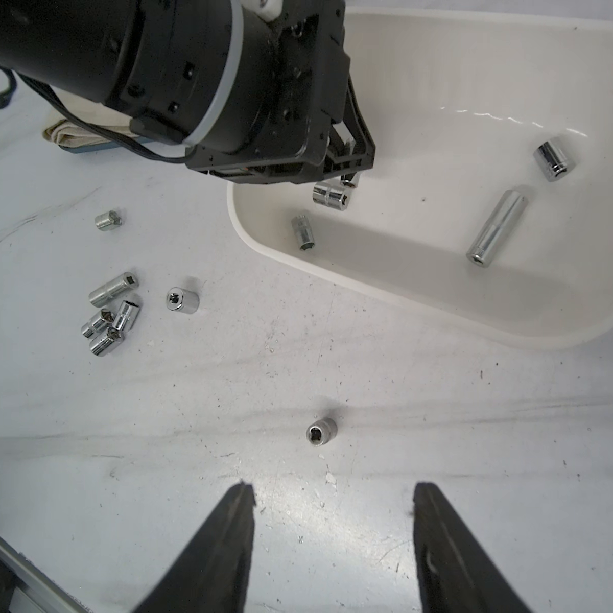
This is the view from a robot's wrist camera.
Find: distance between gripper tips and the small socket at (181, 301). [inches] Roughly is fine. Tell me briefly.
Answer: The small socket at (181, 301) is 10 in away.
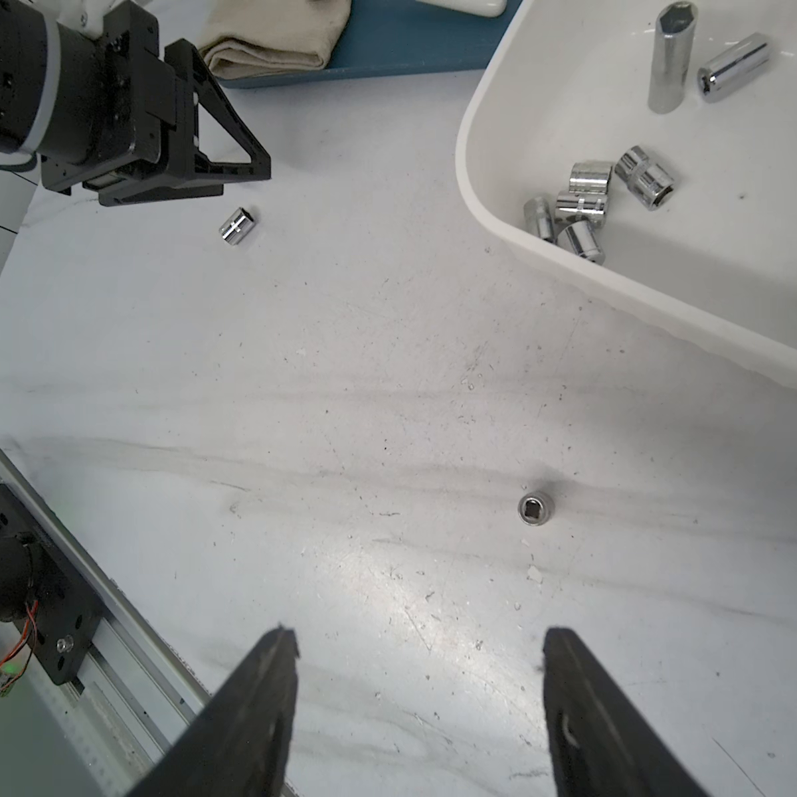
Find: distance between gripper tips and the beige cloth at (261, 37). [inches] Roughly is fine. Tell me briefly.
Answer: The beige cloth is 16 in away.
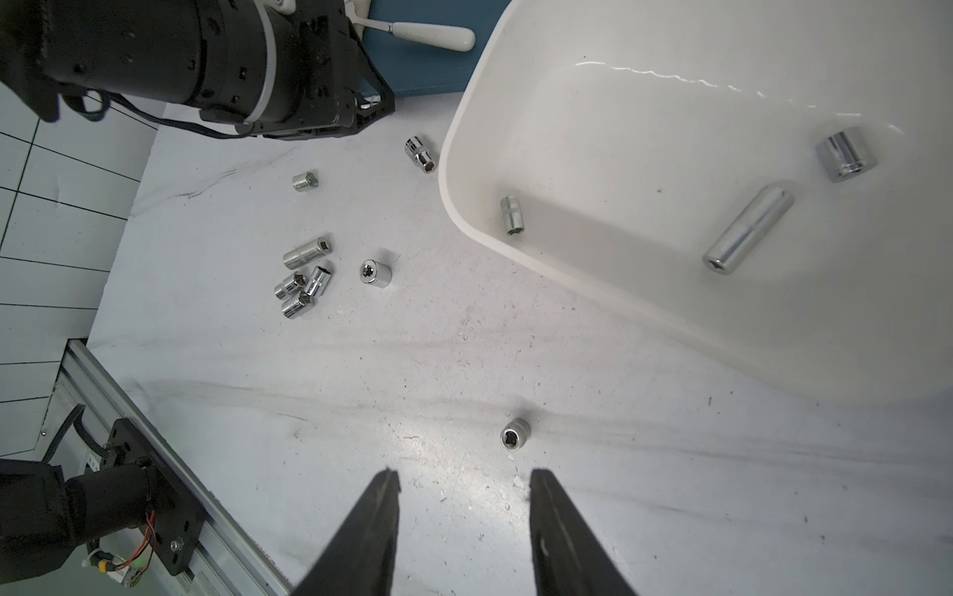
Find: distance between gripper tips and the small socket at (415, 150). [inches] Roughly is fine. Tell me briefly.
Answer: The small socket at (415, 150) is 10 in away.
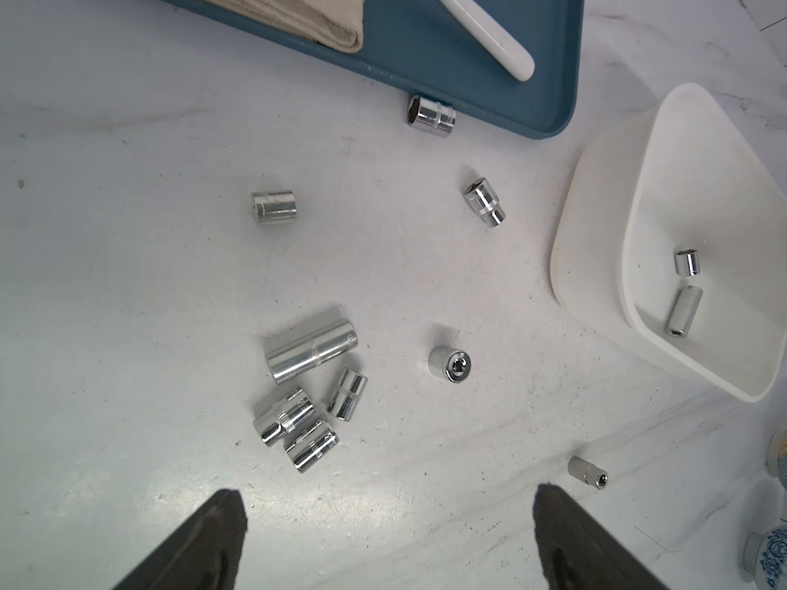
Find: distance between gripper tips and the white handle. [inches] Roughly is fine. Tell me briefly.
Answer: The white handle is 10 in away.
